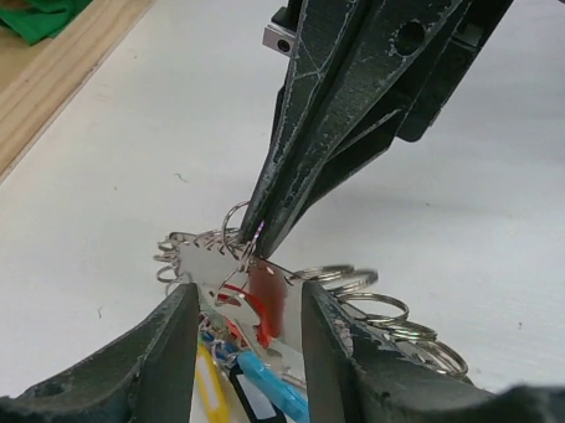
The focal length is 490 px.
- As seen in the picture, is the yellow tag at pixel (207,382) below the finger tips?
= yes
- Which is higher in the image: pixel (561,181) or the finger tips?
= pixel (561,181)
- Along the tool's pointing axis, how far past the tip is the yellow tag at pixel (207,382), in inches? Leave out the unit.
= 1.1
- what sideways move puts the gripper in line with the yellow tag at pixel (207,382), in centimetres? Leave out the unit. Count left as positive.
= 2.5
